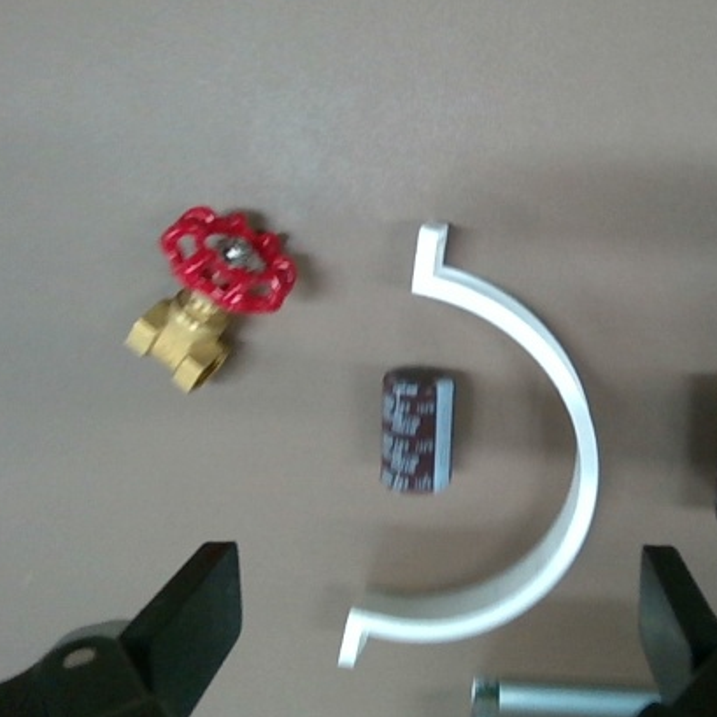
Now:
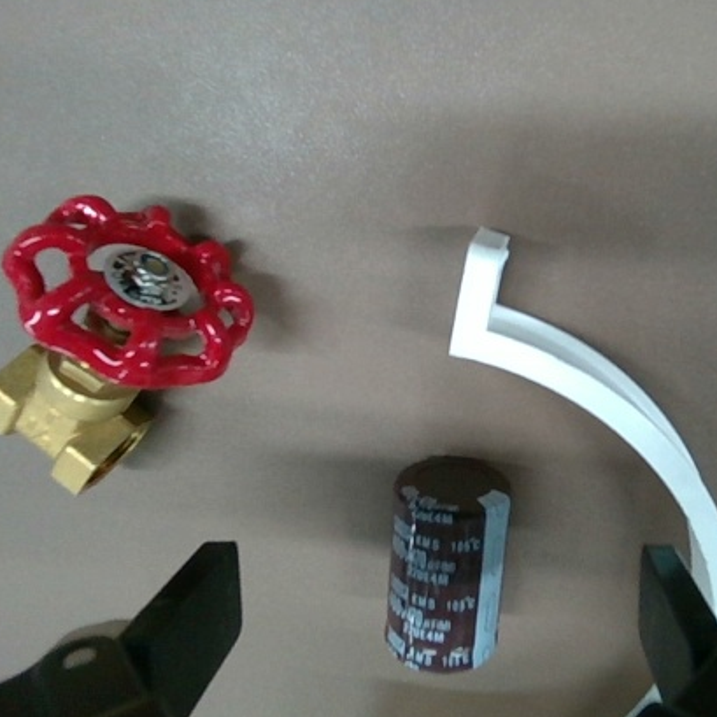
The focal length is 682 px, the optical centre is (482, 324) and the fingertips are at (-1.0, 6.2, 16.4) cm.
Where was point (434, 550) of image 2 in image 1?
[407, 411]
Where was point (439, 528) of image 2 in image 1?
[409, 397]
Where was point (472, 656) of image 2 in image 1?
[433, 483]
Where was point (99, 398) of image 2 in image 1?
[204, 327]
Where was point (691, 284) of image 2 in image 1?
[564, 253]
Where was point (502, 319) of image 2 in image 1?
[445, 273]
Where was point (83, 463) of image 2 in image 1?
[192, 371]
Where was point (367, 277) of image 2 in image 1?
[363, 253]
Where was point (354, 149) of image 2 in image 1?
[354, 175]
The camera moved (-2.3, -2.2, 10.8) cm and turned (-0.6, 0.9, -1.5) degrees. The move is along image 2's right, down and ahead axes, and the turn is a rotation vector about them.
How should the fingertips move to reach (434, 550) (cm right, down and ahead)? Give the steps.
Match in image 1: (407, 411)
Lens distortion: small
With the camera's turn undone = (407, 411) rotated by (0.6, -0.9, 1.5) degrees = (394, 402)
Parallax in y = 402 - 550 = -148 px
Pixels from centre = 402 - 324 = 78 px
Depth = (focal length · move down - pixels from centre · move ahead) / parallax = (682 · (-2.2) - 78 · 10.8) / (-148) = (-1500.4 - 842.4) / (-148) = -2342.8 / (-148) = 15.8 cm
Right of the camera = (x - centre x) · depth / focal length = (434 - 482) · 15.8 / 682 = -1.1 cm
Down from the camera = (y - centre y) · depth / focal length = (550 - 324) · 15.8 / 682 = 5.2 cm
Offset = (right, down, depth) - fingertips = (-1.1, 5.2, 15.8) - (-1.0, 6.2, 16.4) = (-0.1, -1.0, -0.6) cm
Between the fingers? maybe
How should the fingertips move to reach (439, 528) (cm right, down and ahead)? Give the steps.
Match in image 1: (409, 397)
Lens distortion: small
With the camera's turn undone = (409, 397) rotated by (0.6, -0.9, 1.5) degrees = (396, 388)
Parallax in y = 388 - 528 = -140 px
Pixels from centre = 388 - 324 = 64 px
Depth = (focal length · move down - pixels from centre · move ahead) / parallax = (682 · (-2.2) - 64 · 10.8) / (-140) = (-1500.4 - 691.2) / (-140) = -2191.6 / (-140) = 15.7 cm
Right of the camera = (x - centre x) · depth / focal length = (439 - 482) · 15.7 / 682 = -1.0 cm
Down from the camera = (y - centre y) · depth / focal length = (528 - 324) · 15.7 / 682 = 4.7 cm
Offset = (right, down, depth) - fingertips = (-1.0, 4.7, 15.7) - (-1.0, 6.2, 16.4) = (0.0, -1.5, -0.7) cm
Between the fingers? maybe
